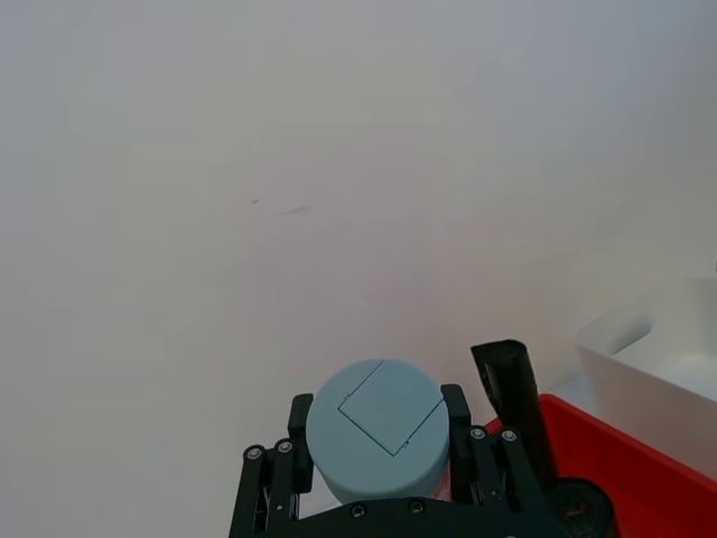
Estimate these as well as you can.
Prompt: Tell me how much more distant the surface at (505,221) is than the surface at (314,163).
Response: Approximately 7.9 cm

Prompt: For this photo, is the surface at (310,432) or the surface at (626,127) closer to the camera?
Response: The surface at (310,432)

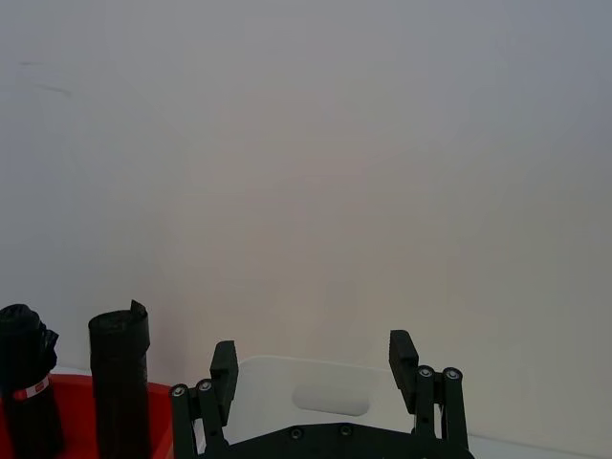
Prompt: For this photo, is the surface at (396,200) or the surface at (457,441) closer to the camera?
Response: The surface at (457,441)

